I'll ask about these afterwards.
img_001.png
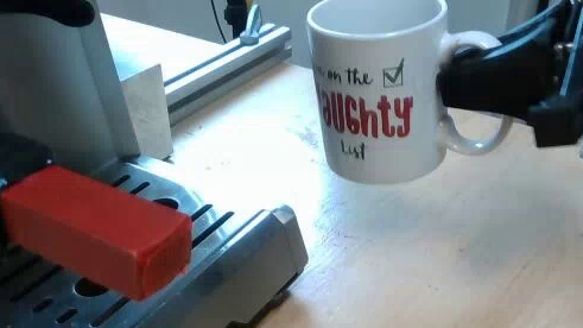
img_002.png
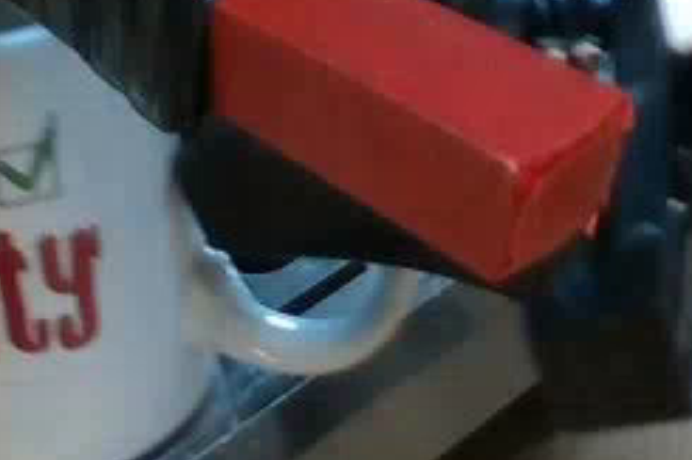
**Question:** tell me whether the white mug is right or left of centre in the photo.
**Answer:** left

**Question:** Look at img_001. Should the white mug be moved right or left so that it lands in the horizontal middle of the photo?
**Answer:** left

